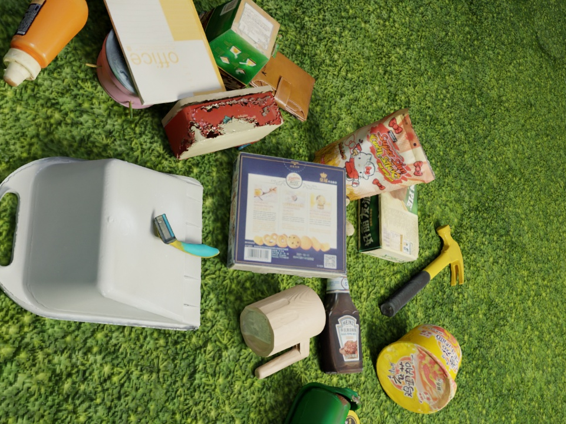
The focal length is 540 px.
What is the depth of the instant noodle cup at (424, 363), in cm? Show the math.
Edges: (423, 324), (423, 413)
Real size ~ 16.3 cm
Size in pixels = 413 - 324 = 89 px
Depth = focal length * real size / size in pixels = 540 * 16.3 / 89 = 98.9 cm
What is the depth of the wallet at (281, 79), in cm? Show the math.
Edges: (253, 77), (307, 117)
Real size ~ 12.0 cm
Size in pixels = sqrt((307 - 253)**2 + (117 - 77)**2) = 67 px
Depth = focal length * real size / size in pixels = 540 * 12.0 / 67 = 96.7 cm
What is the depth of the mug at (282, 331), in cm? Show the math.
Edges: (246, 344), (325, 311)
Real size ~ 13.0 cm
Size in pixels = sqrt((325 - 246)**2 + (344 - 311)**2) = 86 px
Depth = focal length * real size / size in pixels = 540 * 13.0 / 86 = 81.6 cm
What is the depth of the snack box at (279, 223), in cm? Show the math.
Edges: (286, 158), (286, 274)
Real size ~ 18.3 cm
Size in pixels = 274 - 158 = 116 px
Depth = focal length * real size / size in pixels = 540 * 18.3 / 116 = 85.2 cm
